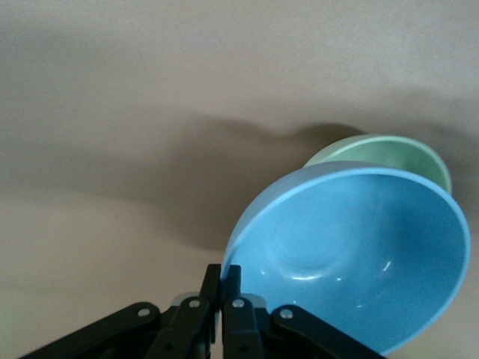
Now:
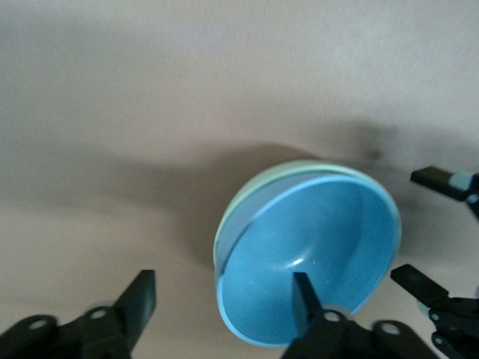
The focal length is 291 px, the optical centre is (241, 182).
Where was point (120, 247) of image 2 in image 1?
[182, 219]
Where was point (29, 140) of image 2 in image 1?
[109, 117]
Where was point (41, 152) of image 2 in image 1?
[118, 129]
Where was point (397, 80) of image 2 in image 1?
[443, 61]
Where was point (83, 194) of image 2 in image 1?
[152, 169]
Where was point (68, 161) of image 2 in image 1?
[142, 137]
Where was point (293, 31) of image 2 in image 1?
[353, 17]
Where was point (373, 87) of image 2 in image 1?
[421, 68]
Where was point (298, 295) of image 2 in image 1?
on the gripper
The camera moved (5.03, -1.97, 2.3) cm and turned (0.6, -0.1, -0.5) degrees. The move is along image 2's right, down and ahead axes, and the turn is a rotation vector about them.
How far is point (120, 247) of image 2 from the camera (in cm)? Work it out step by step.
In image 1: (182, 219)
Lens distortion: small
Without the rotation = (182, 219) rotated by (-0.6, 0.1, 0.5) degrees = (182, 222)
Disparity in x = 182 − 120 = 62 px
Pixels from centre = 182 − 241 = -59 px
Depth = (focal length × move right − pixels from centre × move ahead) ÷ disparity = (291 × 5.03 − (-59) × 2.3) ÷ 62 = (1463.73 − (-135.7)) ÷ 62 = 1599.43 ÷ 62 = 25.8 cm
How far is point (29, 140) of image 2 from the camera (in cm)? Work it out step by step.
In image 1: (109, 117)
Lens distortion: small
Without the rotation = (109, 117) rotated by (-0.6, 0.1, 0.5) degrees = (110, 119)
Disparity in x = 110 − 29 = 81 px
Pixels from centre = 110 − 241 = -131 px
Depth = (focal length × move right − pixels from centre × move ahead) ÷ disparity = (291 × 5.03 − (-131) × 2.3) ÷ 81 = (1463.73 − (-301.3)) ÷ 81 = 1765.03 ÷ 81 = 21.8 cm
